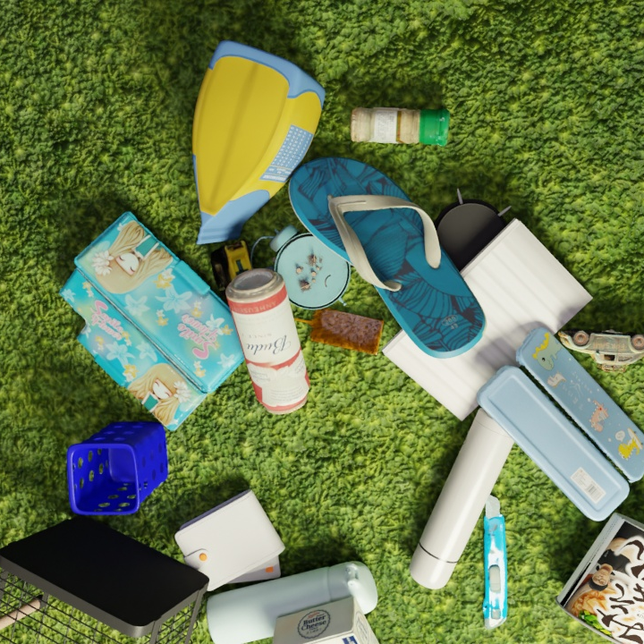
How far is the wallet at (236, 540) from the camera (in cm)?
103.2
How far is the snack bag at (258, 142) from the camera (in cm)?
90.4
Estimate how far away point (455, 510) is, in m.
0.95
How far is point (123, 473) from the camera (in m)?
0.95
